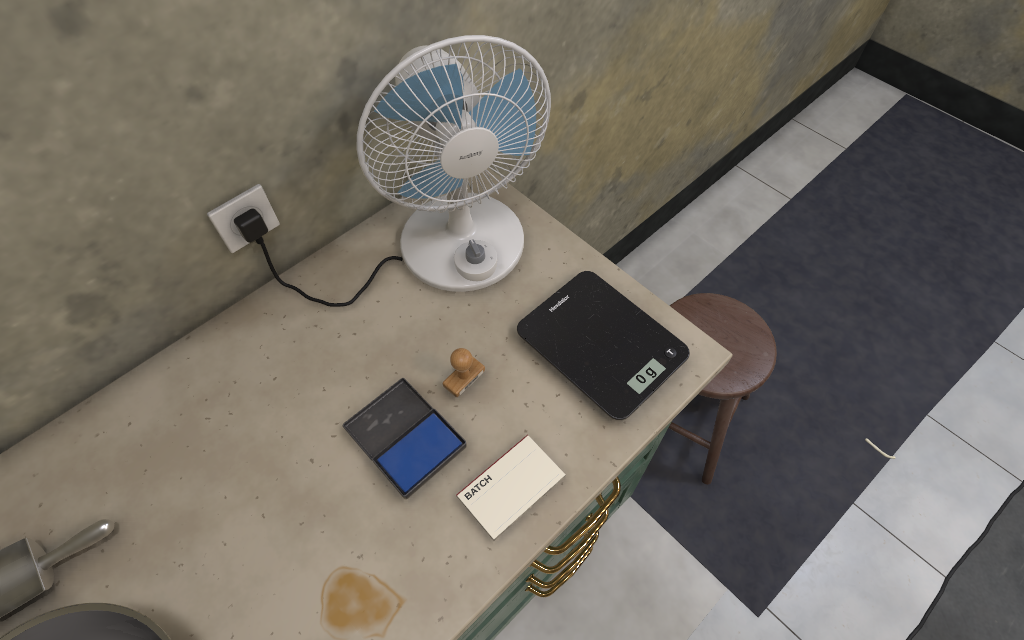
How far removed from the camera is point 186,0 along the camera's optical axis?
66.2 cm

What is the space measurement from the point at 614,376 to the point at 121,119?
27.35 inches

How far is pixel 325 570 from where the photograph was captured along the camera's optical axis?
76.5cm

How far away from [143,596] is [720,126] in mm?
1975

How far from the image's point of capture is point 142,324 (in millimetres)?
887

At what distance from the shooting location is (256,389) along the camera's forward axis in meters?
0.900

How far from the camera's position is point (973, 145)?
246.3 cm

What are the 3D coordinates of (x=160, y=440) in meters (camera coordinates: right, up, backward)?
(-0.493, -0.169, -0.858)

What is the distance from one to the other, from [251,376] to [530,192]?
2.538 feet

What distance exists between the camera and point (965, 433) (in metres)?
1.807

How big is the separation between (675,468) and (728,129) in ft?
3.827

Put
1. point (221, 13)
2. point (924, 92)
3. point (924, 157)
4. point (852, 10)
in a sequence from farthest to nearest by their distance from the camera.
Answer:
1. point (924, 92)
2. point (924, 157)
3. point (852, 10)
4. point (221, 13)

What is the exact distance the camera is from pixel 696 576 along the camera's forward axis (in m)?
1.599

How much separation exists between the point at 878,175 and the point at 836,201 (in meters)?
0.243

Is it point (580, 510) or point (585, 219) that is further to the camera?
point (585, 219)

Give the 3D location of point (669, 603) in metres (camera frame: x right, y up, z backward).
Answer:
(0.403, -0.726, -1.565)

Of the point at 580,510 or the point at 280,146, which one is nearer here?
the point at 580,510

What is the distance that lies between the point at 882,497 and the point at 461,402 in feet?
4.687

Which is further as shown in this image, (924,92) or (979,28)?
(924,92)

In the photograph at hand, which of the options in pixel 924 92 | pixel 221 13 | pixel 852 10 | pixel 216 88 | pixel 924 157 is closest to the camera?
pixel 221 13

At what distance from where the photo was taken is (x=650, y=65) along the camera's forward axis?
1451 mm

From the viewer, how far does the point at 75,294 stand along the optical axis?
784 mm

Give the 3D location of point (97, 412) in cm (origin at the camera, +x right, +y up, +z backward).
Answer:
(-59.8, -13.3, -88.2)
